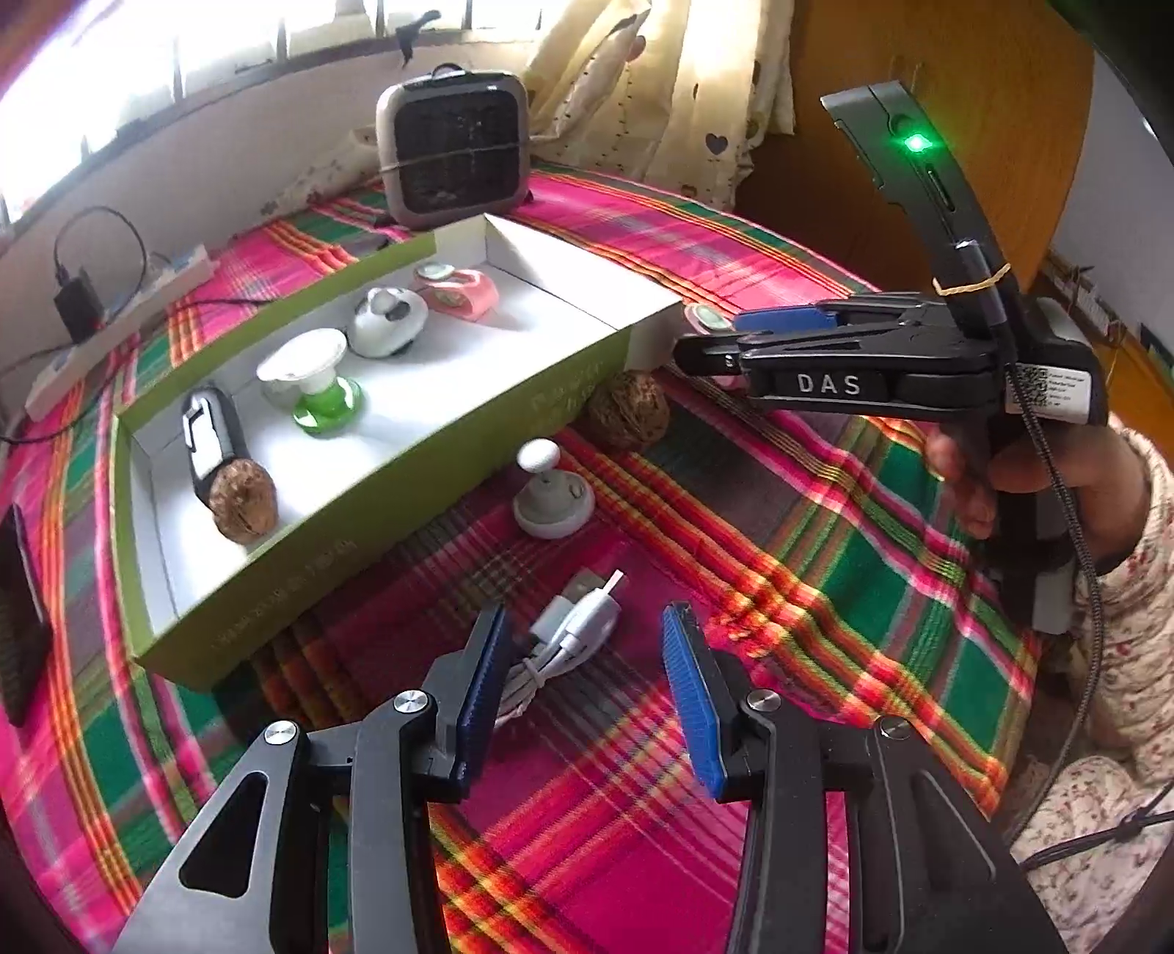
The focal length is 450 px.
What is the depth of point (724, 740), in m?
0.069
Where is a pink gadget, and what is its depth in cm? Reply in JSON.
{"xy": [462, 293], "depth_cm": 20.1}
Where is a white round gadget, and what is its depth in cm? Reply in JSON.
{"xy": [556, 501], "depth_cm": 13.8}
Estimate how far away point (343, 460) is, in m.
0.159
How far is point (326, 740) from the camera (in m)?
0.067
